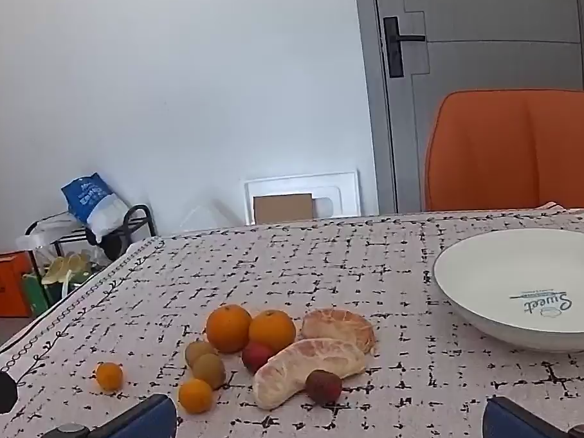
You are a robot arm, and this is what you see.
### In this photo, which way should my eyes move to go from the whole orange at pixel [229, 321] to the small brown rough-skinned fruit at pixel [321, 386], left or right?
Right.

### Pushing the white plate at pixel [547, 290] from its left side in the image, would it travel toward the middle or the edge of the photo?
The edge.

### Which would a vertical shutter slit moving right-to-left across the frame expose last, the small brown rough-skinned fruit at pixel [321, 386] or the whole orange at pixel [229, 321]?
The whole orange.

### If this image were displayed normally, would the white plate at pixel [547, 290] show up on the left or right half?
Right.

